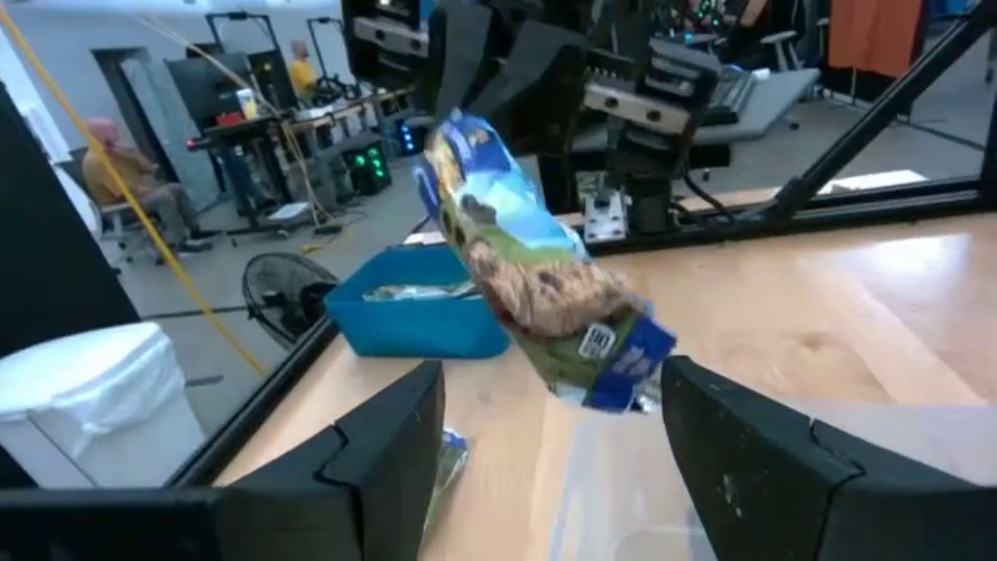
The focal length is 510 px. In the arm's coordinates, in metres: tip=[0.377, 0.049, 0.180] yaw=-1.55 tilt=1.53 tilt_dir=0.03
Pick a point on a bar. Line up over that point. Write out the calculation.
Bar: pixel (530, 267)
Spot straight below the gripper: below the picture
Offset right in the picture ≈ -0.001 m
Offset up in the picture ≈ 0.023 m
Picture right, in the arm's axes = (cos(yaw), sin(yaw)) = (cos(-1.55), sin(-1.55)) = (0.021, -1.000)
Picture up, in the arm's axes = (-sin(yaw), cos(yaw)) = (1.000, 0.021)
Move = offset right * picture right + offset up * picture up = -0.001 * (0.021, -1.000) + 0.023 * (1.000, 0.021) = (0.023, 0.001) m
New position = tip + move = (0.377, 0.049) + (0.023, 0.001) = (0.400, 0.050) m
Distance to move = sqrt(0.023^2 + 0.001^2) = 0.023 m
Lined up before the move (within 0.02 m)? 0.023 >= 0.02, so no
